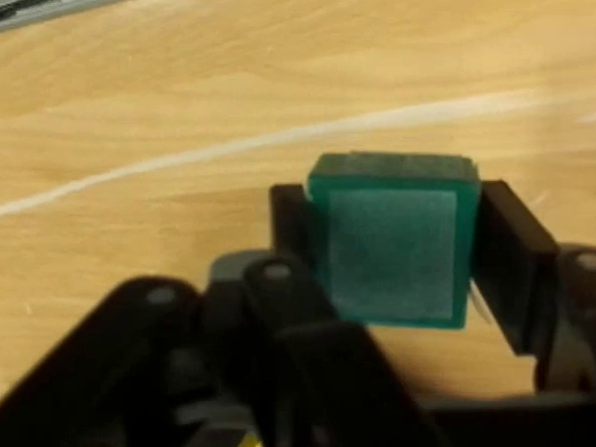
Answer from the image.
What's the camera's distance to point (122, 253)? Around 12.7 in.
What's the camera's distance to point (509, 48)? Around 8.7 in.
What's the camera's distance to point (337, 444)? Around 3.1 in.
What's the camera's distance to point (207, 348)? Around 4.4 in.
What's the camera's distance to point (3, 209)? Around 13.4 in.
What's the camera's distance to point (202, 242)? Around 11.9 in.
